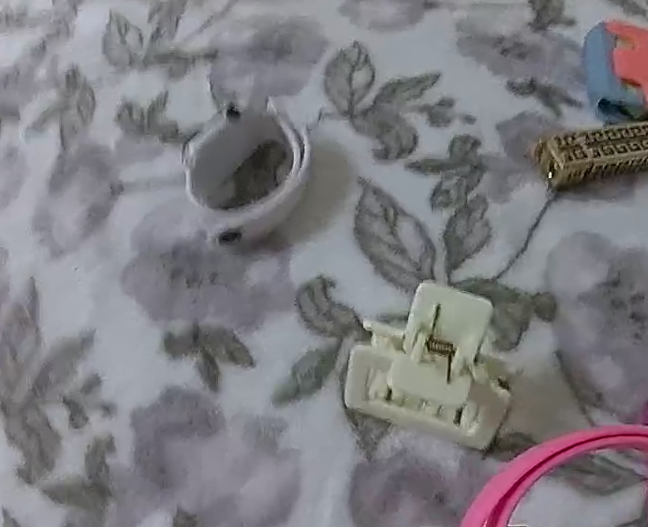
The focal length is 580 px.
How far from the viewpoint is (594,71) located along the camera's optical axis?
0.258 meters

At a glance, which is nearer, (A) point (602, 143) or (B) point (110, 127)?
(A) point (602, 143)

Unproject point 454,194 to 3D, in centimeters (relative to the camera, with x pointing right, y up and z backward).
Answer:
(5.3, 3.0, -23.7)

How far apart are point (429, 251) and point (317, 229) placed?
0.045 metres

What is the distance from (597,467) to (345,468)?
0.089 meters

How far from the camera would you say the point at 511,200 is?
0.763ft

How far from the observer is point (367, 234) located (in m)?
0.230

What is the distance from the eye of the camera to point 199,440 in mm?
195

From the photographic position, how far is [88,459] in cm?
19.6

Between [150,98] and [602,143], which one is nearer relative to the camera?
[602,143]

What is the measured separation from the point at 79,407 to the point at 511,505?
168mm

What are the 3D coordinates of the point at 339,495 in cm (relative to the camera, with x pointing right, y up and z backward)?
(0.3, -7.6, -18.1)

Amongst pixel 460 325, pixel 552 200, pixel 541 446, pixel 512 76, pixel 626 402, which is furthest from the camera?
pixel 512 76

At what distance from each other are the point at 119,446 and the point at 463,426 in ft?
0.412

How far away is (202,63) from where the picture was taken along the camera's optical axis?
11.57 inches

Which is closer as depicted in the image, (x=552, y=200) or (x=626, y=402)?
(x=626, y=402)

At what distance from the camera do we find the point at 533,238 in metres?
0.223

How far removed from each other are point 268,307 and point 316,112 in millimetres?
101

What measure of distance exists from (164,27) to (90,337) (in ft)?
0.633

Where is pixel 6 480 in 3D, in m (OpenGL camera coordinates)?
(-0.133, -0.075, -0.195)

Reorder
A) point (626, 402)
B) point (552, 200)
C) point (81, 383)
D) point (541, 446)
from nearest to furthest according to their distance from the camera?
point (541, 446) < point (626, 402) < point (81, 383) < point (552, 200)

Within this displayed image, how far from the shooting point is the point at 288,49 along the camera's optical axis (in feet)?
0.959

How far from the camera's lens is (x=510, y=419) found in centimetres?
18.7
